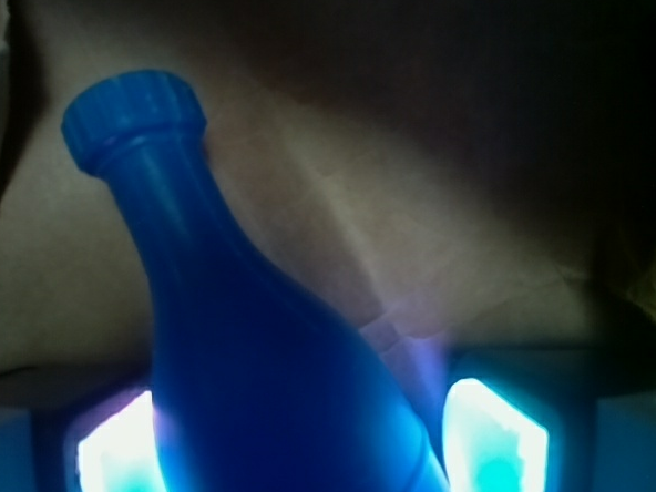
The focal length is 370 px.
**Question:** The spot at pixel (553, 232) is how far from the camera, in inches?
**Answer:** approximately 3.8 inches

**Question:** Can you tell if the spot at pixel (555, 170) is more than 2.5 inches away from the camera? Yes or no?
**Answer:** yes

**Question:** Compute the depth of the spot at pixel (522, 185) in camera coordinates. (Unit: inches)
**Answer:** approximately 3.8 inches

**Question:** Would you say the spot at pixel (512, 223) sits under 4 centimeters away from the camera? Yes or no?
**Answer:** no

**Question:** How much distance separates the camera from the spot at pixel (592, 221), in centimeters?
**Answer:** approximately 10.1 centimeters

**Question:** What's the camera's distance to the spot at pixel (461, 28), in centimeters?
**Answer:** approximately 9.0 centimeters

